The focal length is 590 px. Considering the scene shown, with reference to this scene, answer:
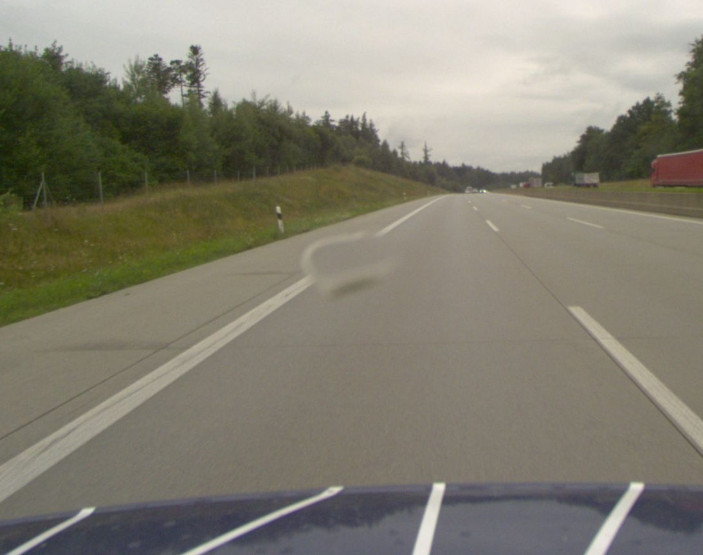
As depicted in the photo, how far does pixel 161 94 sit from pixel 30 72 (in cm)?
2660

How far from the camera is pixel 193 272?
511 inches

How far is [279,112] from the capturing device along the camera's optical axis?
79.4m

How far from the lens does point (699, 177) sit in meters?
46.9

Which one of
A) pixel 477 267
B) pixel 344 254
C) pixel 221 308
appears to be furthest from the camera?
pixel 344 254

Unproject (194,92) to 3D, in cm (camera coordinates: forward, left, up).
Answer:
(6698, 1702, 2100)

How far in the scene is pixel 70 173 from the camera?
3625cm

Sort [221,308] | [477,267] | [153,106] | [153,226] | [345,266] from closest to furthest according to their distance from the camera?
[221,308]
[477,267]
[345,266]
[153,226]
[153,106]

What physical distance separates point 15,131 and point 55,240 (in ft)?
65.3

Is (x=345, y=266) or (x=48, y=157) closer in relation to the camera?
(x=345, y=266)

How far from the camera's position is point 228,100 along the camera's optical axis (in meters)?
79.3

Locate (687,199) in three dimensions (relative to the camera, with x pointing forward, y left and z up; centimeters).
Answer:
(2285, -1441, 325)

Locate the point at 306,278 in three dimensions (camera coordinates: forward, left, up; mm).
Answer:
(11469, 731, 47)

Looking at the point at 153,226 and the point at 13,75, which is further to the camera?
the point at 13,75

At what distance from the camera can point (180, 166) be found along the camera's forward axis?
53.5 meters

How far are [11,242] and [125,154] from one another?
107 feet

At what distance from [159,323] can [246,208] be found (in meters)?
23.4

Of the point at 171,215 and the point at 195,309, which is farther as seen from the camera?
the point at 171,215

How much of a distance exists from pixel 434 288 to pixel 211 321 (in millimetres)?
3468

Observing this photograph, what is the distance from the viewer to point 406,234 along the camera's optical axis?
19.9m

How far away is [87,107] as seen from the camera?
50.2 m

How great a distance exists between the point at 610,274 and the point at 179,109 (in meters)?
51.9

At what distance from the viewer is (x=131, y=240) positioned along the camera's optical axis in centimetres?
1892
